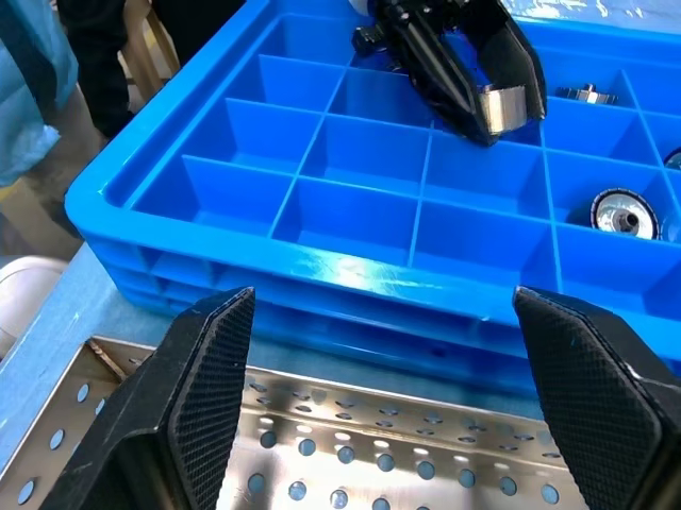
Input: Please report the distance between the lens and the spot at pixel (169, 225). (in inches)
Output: 5.4 inches or so.
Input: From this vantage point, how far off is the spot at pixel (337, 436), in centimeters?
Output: Estimated at 15.3 centimeters.
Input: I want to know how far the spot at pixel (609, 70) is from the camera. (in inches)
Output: The spot at pixel (609, 70) sits about 9.8 inches away.
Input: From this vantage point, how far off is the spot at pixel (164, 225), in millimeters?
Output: The depth is 136 millimeters.
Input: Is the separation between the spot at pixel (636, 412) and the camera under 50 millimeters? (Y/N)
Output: N
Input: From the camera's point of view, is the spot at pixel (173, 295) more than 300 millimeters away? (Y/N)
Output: N
